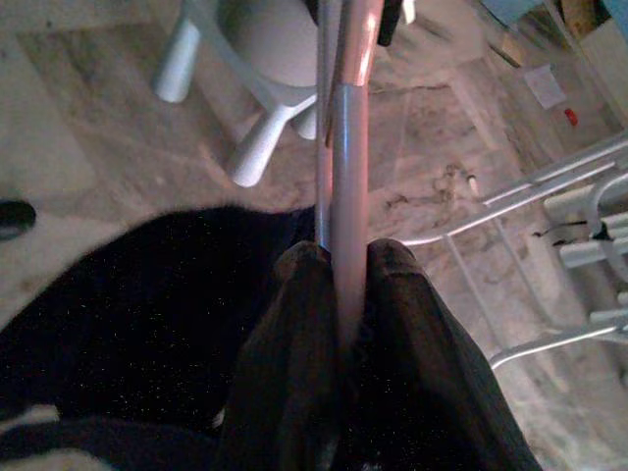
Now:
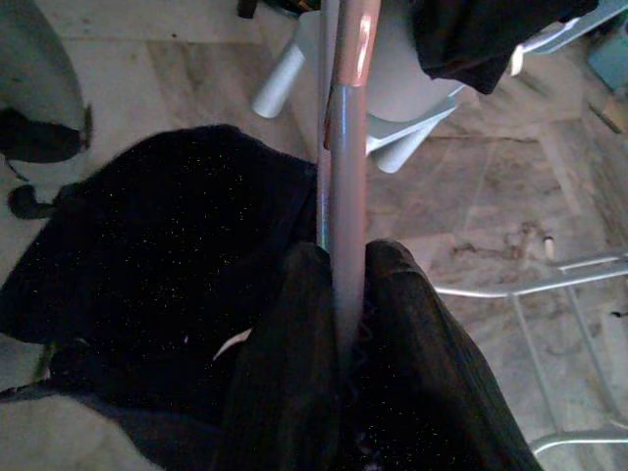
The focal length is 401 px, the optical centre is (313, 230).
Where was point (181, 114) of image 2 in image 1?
[75, 111]
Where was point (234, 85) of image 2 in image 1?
[130, 72]
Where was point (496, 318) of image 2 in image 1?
[436, 260]
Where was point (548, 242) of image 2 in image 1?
[471, 181]
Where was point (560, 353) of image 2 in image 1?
[496, 281]
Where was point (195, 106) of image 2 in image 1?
[91, 100]
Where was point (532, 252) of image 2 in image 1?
[459, 193]
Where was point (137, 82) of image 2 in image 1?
[16, 83]
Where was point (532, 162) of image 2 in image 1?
[446, 107]
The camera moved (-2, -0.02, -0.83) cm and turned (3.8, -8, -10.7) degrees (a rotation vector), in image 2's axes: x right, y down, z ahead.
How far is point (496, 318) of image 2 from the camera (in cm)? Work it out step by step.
Match in image 1: (436, 260)
Lens distortion: small
Without the rotation = (436, 260) rotated by (-3.8, 8, 10.7) degrees = (491, 318)
Shift in x = 491 - 496 = -5 px, too small to triangulate
Depth: about 105.7 cm
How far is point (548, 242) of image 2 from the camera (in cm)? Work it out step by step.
Match in image 1: (471, 181)
Lens distortion: small
Without the rotation = (471, 181) rotated by (-3.8, 8, 10.7) degrees = (543, 243)
Shift in x = 543 - 548 = -5 px, too small to triangulate
Depth: about 123.0 cm
